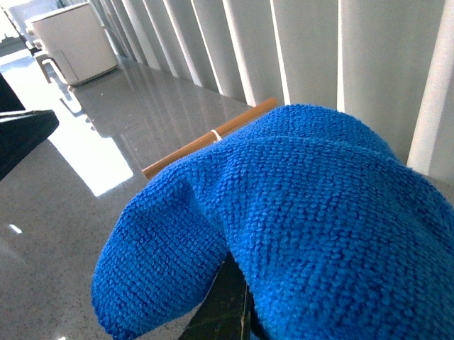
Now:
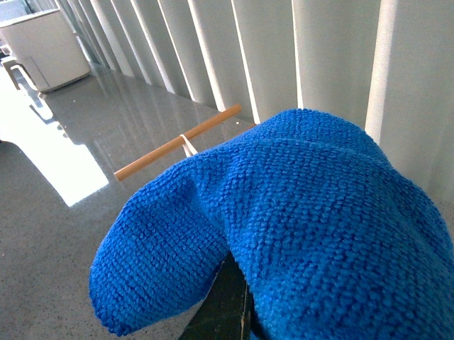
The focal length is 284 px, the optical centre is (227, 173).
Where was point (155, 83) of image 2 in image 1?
[182, 76]
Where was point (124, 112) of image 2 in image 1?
[151, 105]
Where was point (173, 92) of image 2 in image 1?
[200, 85]
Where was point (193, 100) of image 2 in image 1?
[221, 93]
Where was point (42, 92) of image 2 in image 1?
[72, 85]
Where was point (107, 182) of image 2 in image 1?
[134, 177]
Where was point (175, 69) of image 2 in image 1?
[203, 62]
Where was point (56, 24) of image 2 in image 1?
[85, 17]
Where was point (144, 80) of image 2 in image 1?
[171, 73]
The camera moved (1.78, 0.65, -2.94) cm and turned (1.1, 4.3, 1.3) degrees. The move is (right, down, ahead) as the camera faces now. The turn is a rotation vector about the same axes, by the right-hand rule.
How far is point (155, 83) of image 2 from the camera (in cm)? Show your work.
Same point in image 1: (182, 76)
Lens distortion: small
With the camera's turn undone = (182, 76) rotated by (-1.1, -4.3, -1.3) degrees = (158, 82)
Disparity in x = 158 − 155 = 3 px, too small to triangulate
Estimated depth ≈ 98.7 cm
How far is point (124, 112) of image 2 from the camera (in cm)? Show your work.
Same point in image 1: (151, 105)
Lens distortion: small
With the camera's turn undone = (151, 105) rotated by (-1.1, -4.3, -1.3) degrees = (127, 111)
Disparity in x = 127 − 124 = 3 px, too small to triangulate
Estimated depth ≈ 89.6 cm
